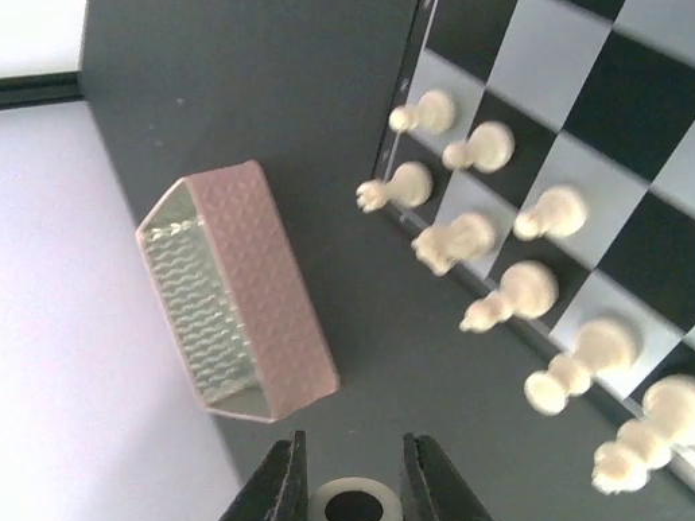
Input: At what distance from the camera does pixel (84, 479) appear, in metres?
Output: 0.618 metres or so.
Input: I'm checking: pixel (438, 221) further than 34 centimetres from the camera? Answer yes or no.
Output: No
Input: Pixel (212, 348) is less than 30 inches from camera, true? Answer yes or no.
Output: Yes
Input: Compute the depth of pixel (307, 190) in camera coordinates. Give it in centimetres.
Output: 31.9 centimetres from the camera.
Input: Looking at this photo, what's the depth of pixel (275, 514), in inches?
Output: Looks like 2.5 inches.
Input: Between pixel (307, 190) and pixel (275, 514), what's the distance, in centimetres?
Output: 26.6 centimetres
